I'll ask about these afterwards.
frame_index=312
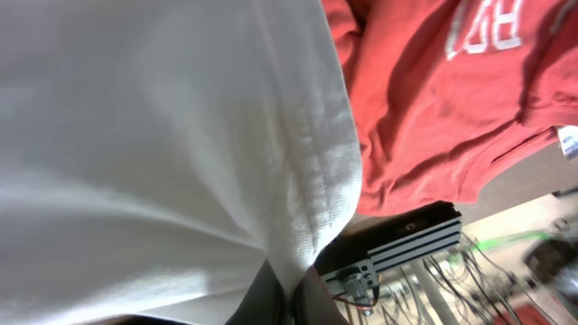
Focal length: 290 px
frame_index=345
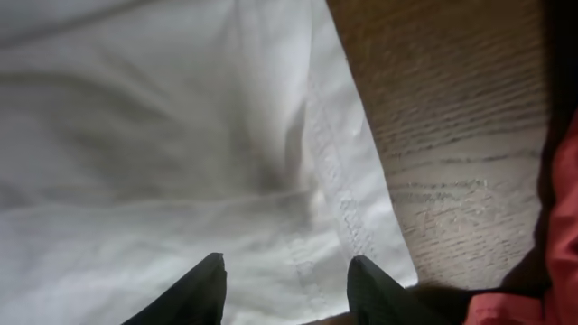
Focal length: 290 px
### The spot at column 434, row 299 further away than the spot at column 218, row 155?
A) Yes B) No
A) Yes

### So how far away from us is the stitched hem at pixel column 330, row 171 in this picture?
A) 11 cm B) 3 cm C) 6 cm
A) 11 cm

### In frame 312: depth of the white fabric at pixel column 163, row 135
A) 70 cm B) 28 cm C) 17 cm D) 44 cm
C) 17 cm

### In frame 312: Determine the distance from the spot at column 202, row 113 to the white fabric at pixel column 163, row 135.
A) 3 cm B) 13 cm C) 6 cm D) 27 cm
A) 3 cm

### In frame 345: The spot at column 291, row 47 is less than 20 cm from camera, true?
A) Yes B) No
A) Yes

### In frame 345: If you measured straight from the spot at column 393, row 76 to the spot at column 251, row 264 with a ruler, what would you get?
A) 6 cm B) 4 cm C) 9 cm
C) 9 cm

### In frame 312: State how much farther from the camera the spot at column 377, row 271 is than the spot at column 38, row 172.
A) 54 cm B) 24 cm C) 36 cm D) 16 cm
D) 16 cm

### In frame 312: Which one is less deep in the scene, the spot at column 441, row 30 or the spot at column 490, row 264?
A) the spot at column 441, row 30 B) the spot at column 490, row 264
A) the spot at column 441, row 30

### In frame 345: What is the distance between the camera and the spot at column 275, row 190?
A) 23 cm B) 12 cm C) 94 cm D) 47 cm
B) 12 cm

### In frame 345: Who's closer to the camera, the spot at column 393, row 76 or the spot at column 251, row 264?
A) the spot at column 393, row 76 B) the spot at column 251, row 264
A) the spot at column 393, row 76

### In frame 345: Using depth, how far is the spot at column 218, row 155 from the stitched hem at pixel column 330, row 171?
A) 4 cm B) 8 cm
A) 4 cm

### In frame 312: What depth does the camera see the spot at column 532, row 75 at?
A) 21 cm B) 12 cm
A) 21 cm

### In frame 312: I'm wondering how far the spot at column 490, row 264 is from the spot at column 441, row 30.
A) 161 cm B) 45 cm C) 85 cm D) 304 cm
D) 304 cm

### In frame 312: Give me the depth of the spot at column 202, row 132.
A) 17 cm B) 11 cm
A) 17 cm

